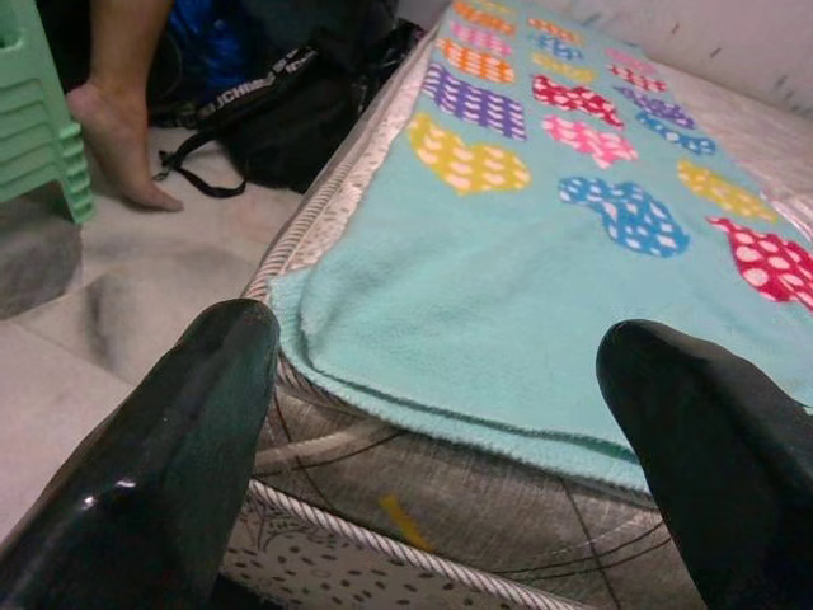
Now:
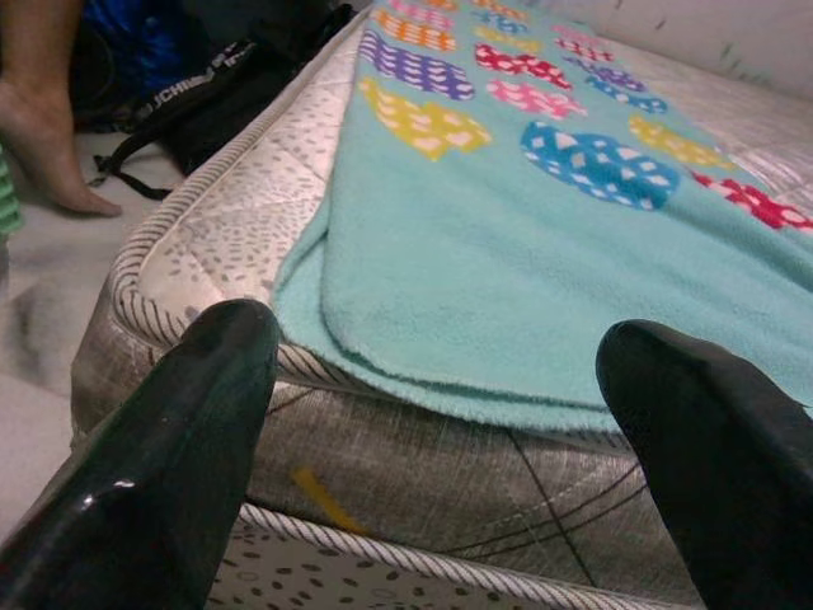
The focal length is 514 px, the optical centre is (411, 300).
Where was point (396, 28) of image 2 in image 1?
[459, 57]
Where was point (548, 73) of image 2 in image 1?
[601, 108]
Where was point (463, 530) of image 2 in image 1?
[515, 557]
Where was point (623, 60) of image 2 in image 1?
[674, 89]
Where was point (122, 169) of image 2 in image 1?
[183, 165]
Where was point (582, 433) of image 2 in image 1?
[623, 486]
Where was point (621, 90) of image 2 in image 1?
[672, 128]
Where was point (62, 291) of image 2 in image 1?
[128, 281]
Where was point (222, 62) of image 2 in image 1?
[283, 68]
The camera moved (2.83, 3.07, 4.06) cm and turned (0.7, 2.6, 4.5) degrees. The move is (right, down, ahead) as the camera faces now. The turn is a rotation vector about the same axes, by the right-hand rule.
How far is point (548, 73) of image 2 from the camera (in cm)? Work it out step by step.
Match in image 1: (601, 108)
Lens distortion: small
Corrected for the turn = (601, 108) rotated by (-0.7, -2.6, -4.5) degrees = (559, 105)
Shift in y = 105 - 73 = 32 px
Pixels from centre = 105 - 300 = -195 px
Depth = (focal length · move down - pixels from centre · move ahead) / shift = (514 · 3.07 - (-195) · 4.06) / 32 = (1577.98 - (-791.7)) / 32 = 2369.68 / 32 = 74.1 cm
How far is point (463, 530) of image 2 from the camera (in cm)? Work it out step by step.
Match in image 1: (515, 557)
Lens distortion: small
Corrected for the turn = (515, 557) rotated by (-0.7, -2.6, -4.5) degrees = (511, 554)
Shift in x = 511 - 463 = 48 px
Pixels from centre = 511 - 411 = 100 px
Depth = (focal length · move right - pixels from centre · move ahead) / shift = (514 · 2.83 - 100 · 4.06) / 48 = (1454.62 - 406) / 48 = 1048.62 / 48 = 21.8 cm
